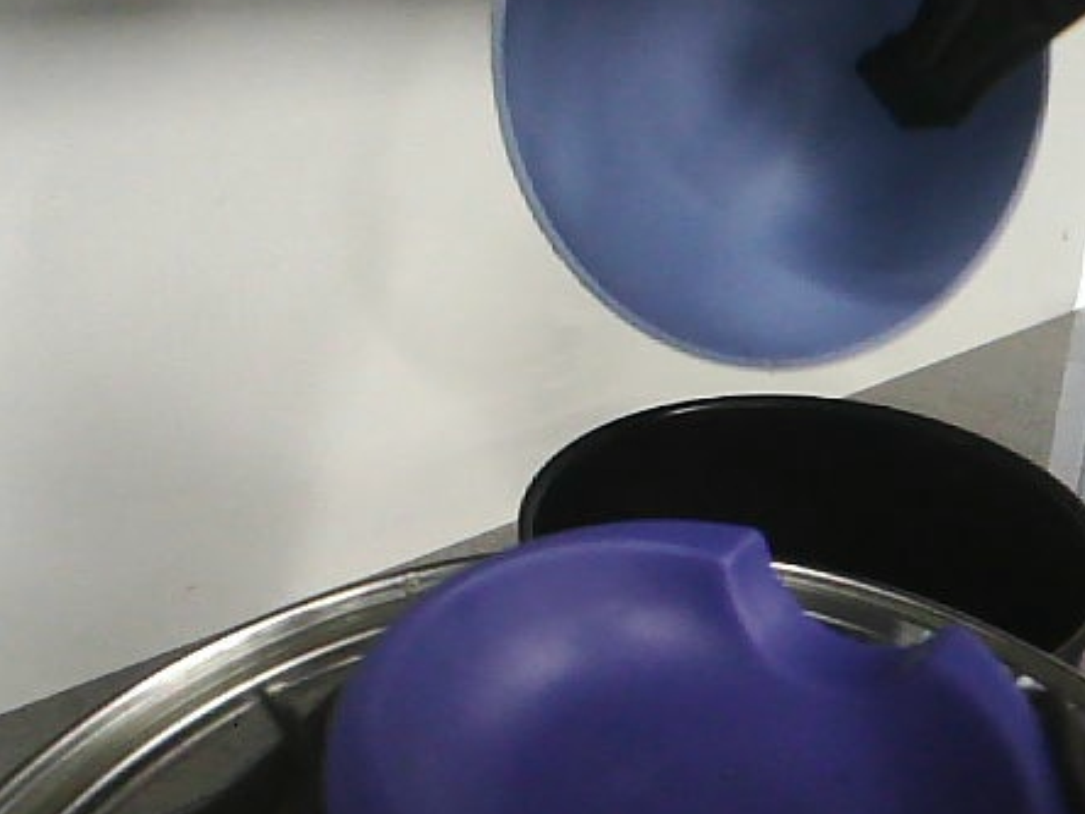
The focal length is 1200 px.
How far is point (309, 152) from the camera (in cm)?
47.5
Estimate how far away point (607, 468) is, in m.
0.407
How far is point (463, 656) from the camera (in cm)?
10.1
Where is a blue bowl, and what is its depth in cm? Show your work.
Location: (712, 169)
Endpoints: (502, 123), (1037, 123)
Span in the image = 1037 - 502 = 535 px
Actual span ≈ 14.2 cm
Depth = focal length · actual span / span in the image = 1200 · 14.2 / 535 = 31.9 cm
